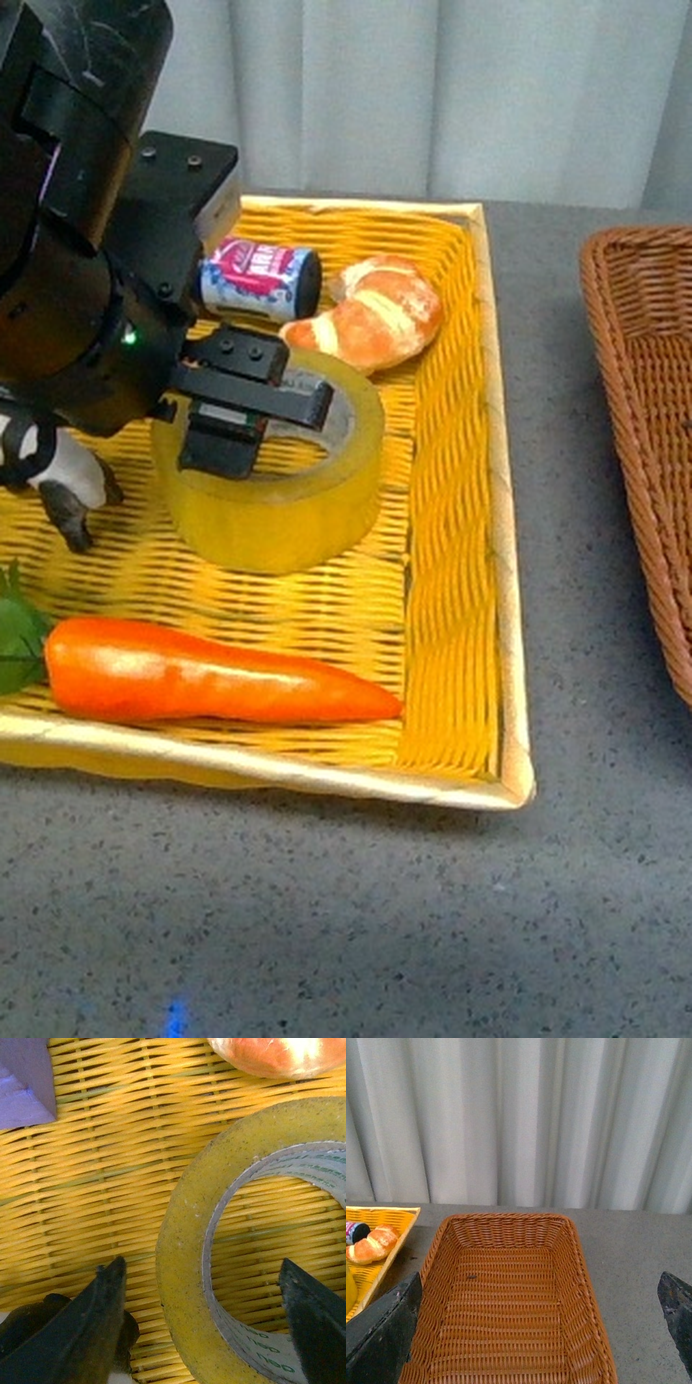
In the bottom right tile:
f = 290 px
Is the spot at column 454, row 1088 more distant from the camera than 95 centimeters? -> No.
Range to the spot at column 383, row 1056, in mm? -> About 541 millimeters.
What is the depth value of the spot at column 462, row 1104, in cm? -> About 59.5 centimeters.
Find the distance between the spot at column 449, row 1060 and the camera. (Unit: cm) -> About 55.7 centimeters.
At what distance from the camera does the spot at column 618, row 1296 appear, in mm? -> About 467 millimeters.
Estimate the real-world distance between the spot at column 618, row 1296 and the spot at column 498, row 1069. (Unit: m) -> About 0.494 meters.
